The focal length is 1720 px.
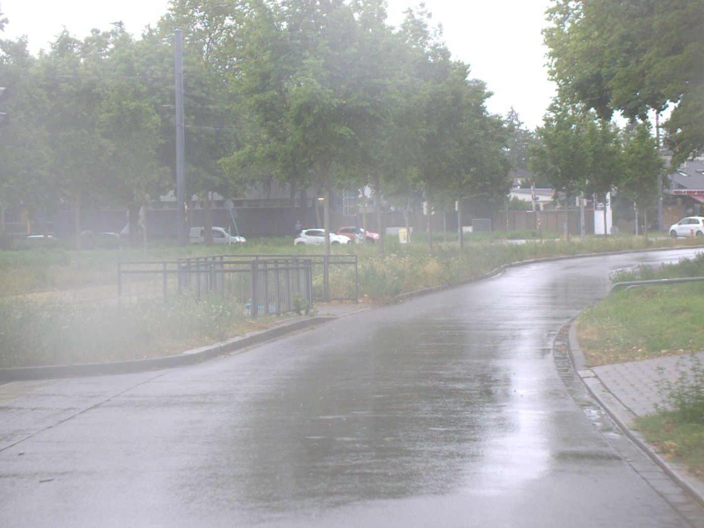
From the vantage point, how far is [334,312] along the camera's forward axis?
95.9ft

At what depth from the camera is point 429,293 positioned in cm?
3643

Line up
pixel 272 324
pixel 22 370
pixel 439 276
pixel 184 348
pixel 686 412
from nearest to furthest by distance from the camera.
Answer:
pixel 686 412
pixel 22 370
pixel 184 348
pixel 272 324
pixel 439 276

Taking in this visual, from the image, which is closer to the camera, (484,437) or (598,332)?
(484,437)

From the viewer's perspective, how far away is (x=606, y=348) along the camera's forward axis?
66.9 ft

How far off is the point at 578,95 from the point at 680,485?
52468mm

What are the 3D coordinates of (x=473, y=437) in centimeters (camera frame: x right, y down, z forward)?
(90, 127, 1269)

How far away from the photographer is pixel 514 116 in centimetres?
5641

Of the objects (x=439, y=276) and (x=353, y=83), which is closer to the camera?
(x=353, y=83)

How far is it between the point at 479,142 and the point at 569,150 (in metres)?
26.5

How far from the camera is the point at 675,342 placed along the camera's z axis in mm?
19575

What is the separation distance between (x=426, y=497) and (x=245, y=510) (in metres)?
1.08

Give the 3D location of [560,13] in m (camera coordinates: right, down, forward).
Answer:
(7.56, -9.02, 62.40)

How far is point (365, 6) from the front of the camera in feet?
119

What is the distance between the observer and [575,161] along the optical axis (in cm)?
7551

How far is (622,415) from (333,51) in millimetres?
23294

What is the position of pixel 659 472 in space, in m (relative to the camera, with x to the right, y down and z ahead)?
(1.95, 1.32, 10.96)

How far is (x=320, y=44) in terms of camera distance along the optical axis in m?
37.1

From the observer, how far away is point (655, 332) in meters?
21.8

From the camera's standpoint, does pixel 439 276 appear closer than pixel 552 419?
No

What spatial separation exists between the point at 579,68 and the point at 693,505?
53604mm

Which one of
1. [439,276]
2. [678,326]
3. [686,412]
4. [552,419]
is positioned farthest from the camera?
[439,276]

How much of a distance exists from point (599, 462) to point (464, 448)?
3.26 ft
